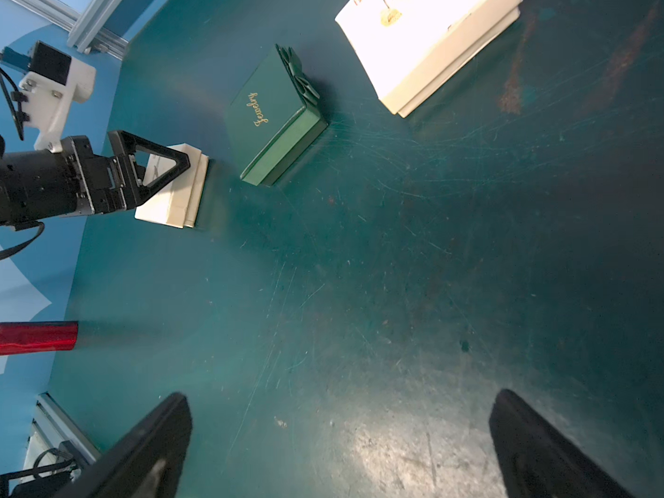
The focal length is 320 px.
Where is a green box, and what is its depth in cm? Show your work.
Position in the image: (275, 122)
Opposite edges: (234, 157), (306, 80)
Apparent size = sqrt((306 - 234)^2 + (157 - 80)^2) = 105 px
Physical size ≈ 8.8 cm
Distance from the camera = focal length * physical size / apparent size = 320 * 8.8 / 105 = 26.8 cm
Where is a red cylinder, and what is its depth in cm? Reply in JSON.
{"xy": [9, 338], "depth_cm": 48.9}
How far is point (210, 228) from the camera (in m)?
0.354
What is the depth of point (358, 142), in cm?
24.6
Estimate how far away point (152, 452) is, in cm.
8.1
